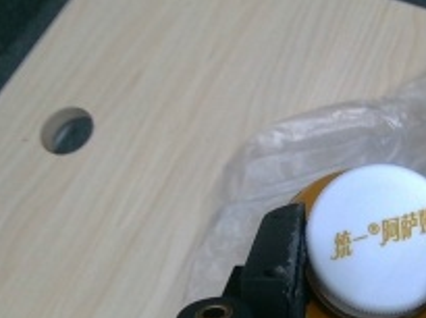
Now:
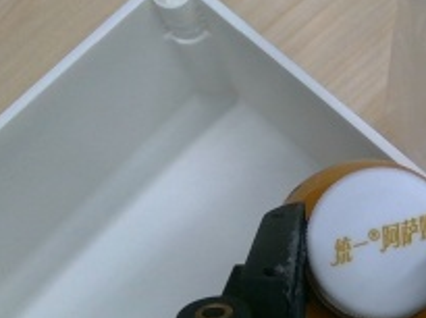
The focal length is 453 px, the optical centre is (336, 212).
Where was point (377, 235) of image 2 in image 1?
moved
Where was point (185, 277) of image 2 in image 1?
out of view
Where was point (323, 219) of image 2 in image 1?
moved
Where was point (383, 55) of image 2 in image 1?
out of view
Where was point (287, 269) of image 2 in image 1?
on the gripper
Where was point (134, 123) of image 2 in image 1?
out of view
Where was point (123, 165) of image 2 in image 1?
out of view
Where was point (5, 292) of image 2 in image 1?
out of view
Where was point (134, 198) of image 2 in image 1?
out of view
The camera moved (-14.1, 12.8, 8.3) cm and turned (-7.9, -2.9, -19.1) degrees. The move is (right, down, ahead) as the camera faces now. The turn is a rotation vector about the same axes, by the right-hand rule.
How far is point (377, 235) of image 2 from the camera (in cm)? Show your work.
Match in image 1: it moved, so can't triangulate
Estimated depth ≈ 9.2 cm
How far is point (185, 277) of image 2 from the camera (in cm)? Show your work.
Match in image 1: out of view, so can't triangulate
Estimated depth ≈ 25.1 cm
